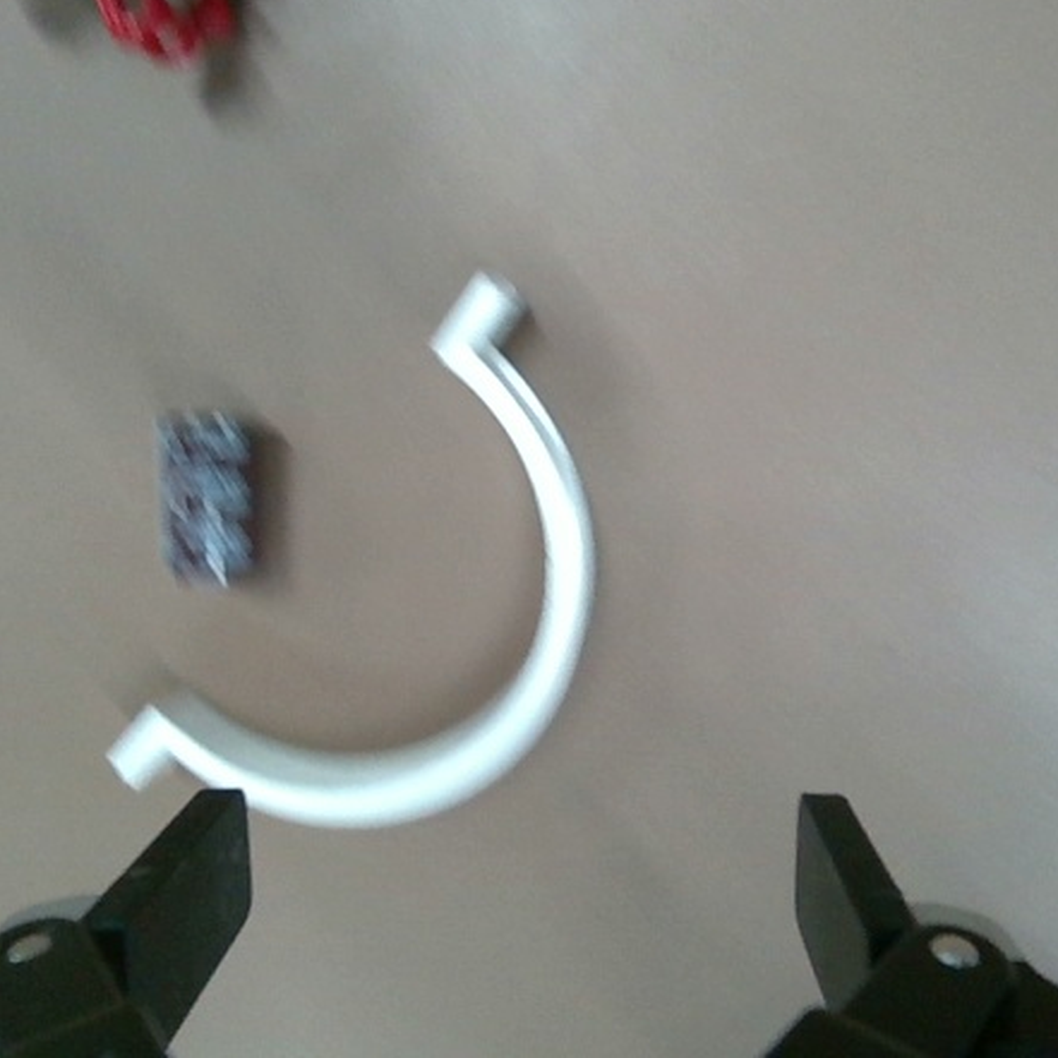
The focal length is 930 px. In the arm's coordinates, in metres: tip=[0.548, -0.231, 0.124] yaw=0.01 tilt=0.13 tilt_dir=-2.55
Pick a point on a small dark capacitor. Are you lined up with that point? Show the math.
Small dark capacitor: at (207, 500)
Where the gripper would land: (594, 624)
Gap right in the image: about -0.112 m
Gap up in the image: about 0.043 m
Image right, in the arm's axes = (cos(yaw), sin(yaw)) = (cos(0.01), sin(0.01)) = (1.000, 0.010)
Image up, in the arm's axes = (-sin(yaw), cos(yaw)) = (-0.010, 1.000)
Move = gap right * image right + gap up * image up = -0.112 * (1.000, 0.010) + 0.043 * (-0.010, 1.000) = (-0.112, 0.042) m
Goal = tip + move = (0.548, -0.231) + (-0.112, 0.042) = (0.436, -0.189) m
Distance to move = sqrt((-0.112)^2 + 0.042^2) = 0.120 m
Lined up (within 0.02 m)? 0.120 >= 0.02, so no
